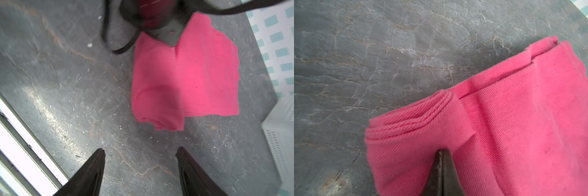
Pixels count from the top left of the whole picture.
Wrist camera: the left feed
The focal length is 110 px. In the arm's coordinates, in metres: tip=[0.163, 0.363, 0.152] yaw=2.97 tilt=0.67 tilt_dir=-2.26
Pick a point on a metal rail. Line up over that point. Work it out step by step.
Metal rail: at (20, 136)
Going straight down, the gripper lands at: (116, 129)
Gap right in the picture ≈ -0.153 m
Gap up in the picture ≈ -0.002 m
Picture right, in the arm's axes = (cos(yaw), sin(yaw)) = (cos(2.97), sin(2.97)) = (-0.985, 0.171)
Picture up, in the arm's axes = (-sin(yaw), cos(yaw)) = (-0.171, -0.985)
Move = gap right · picture right + gap up · picture up = -0.153 · (-0.985, 0.171) + (-0.002) · (-0.171, -0.985) = (0.151, -0.024) m
Target = tip + move = (0.163, 0.363) + (0.151, -0.024) = (0.314, 0.339) m
Distance to move = √(0.151² + (-0.024)²) = 0.153 m
Lined up before the move (within 0.02 m)? 0.153 ≥ 0.02, so no
